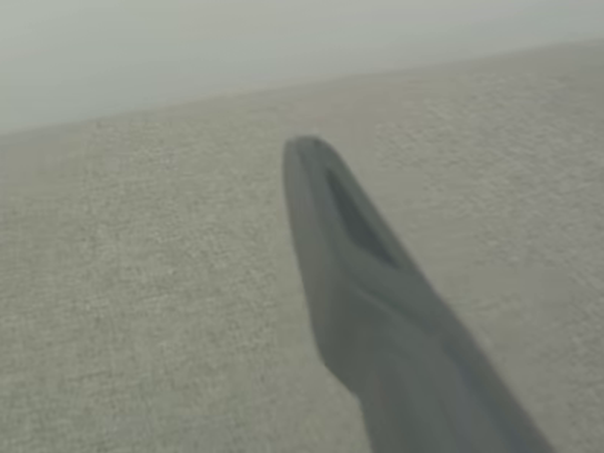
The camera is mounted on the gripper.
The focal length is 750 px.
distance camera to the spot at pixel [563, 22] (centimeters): 67.6
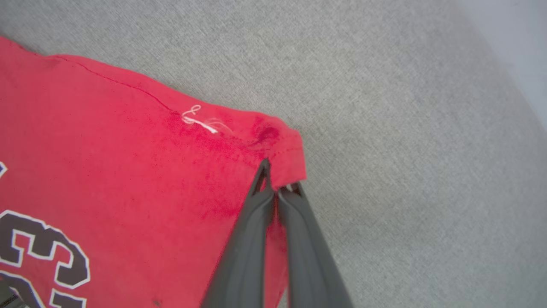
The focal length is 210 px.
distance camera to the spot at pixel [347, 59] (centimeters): 18.6
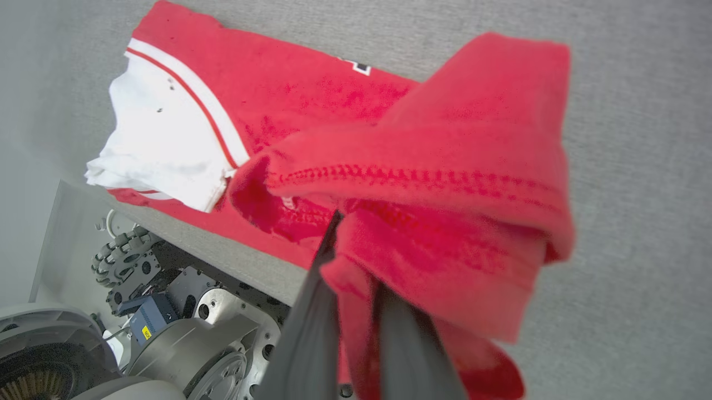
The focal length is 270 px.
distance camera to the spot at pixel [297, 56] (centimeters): 19.6
